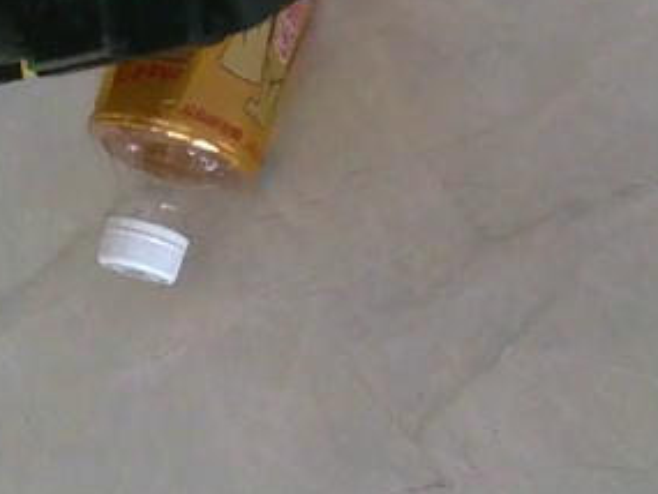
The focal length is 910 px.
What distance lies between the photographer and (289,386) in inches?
12.63

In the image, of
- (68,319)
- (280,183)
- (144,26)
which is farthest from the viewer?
(68,319)

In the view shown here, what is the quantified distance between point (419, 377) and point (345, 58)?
0.443 ft

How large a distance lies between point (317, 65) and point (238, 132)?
0.06 meters

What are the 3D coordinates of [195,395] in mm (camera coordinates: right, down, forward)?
(-50, 55, 338)

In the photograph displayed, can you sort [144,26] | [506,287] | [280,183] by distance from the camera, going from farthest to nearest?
[280,183] > [506,287] > [144,26]

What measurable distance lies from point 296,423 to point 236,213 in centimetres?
9.0

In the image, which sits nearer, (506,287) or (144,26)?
(144,26)

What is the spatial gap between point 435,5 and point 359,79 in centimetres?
4.0

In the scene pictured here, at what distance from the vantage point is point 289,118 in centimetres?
36.3

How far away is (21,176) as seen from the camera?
430mm

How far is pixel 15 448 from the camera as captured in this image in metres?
0.37

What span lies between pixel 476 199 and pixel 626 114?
0.183ft

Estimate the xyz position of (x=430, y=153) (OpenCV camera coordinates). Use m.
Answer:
(0.036, -0.034, 0.327)

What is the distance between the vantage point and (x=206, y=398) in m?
0.34

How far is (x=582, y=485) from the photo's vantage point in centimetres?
26.4

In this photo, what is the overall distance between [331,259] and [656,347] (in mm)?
117

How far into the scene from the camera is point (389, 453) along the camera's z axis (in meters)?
0.29

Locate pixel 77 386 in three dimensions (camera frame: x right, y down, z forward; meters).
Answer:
(-0.102, 0.057, 0.367)

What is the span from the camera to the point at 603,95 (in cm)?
30.3

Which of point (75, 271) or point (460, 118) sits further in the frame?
point (75, 271)

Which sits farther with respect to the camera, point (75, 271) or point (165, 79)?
point (75, 271)

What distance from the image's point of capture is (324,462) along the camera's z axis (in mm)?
305
